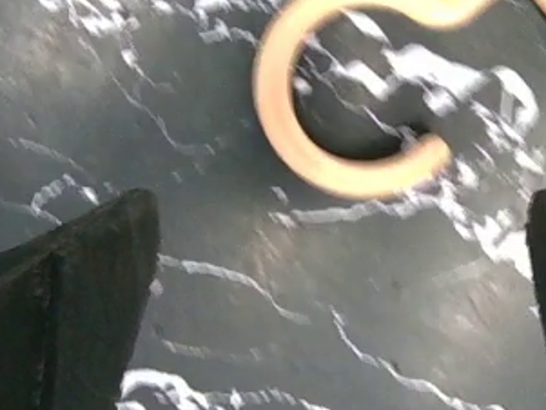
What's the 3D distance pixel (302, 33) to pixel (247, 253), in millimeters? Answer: About 73 millimeters.
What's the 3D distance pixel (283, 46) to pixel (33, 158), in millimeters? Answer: About 84 millimeters.
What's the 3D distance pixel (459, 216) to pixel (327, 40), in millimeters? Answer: About 72 millimeters.
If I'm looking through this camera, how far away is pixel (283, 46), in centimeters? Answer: About 20 centimeters.
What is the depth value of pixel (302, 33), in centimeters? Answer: About 20 centimeters.
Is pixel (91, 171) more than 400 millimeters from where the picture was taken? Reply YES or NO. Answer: NO.
